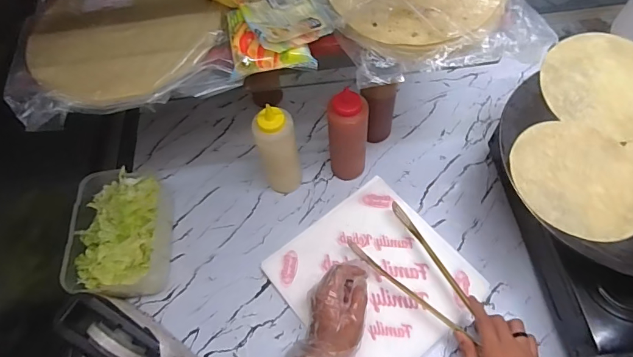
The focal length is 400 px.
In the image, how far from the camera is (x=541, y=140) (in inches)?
22.75

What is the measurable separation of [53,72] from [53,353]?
384 mm

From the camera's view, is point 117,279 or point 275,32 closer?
point 275,32

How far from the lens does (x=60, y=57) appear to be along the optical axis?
494 mm

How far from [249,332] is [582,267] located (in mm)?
464

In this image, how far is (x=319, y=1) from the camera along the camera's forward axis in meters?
0.51

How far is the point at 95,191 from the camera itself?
66.5cm

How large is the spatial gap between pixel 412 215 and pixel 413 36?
0.29m

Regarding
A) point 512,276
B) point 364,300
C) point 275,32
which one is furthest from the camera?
point 512,276

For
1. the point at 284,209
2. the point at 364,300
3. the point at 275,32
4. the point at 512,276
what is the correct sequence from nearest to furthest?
1. the point at 275,32
2. the point at 364,300
3. the point at 512,276
4. the point at 284,209

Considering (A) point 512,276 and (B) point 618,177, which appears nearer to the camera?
(B) point 618,177

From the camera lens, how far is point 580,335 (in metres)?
0.52

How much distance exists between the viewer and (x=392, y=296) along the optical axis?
0.61 meters

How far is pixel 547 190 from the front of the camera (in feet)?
1.77

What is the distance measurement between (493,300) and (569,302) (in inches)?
3.95

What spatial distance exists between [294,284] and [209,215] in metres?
0.20

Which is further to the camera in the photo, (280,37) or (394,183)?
(394,183)

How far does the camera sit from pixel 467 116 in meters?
0.77

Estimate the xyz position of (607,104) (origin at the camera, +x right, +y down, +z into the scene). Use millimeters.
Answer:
(432, -110, 610)

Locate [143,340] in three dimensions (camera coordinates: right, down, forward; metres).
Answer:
(-0.232, 0.217, 0.537)

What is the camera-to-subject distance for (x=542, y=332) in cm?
57.7

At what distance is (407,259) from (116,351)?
42.9 centimetres

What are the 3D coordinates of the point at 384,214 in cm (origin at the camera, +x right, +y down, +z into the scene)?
(11.3, 6.0, 67.9)
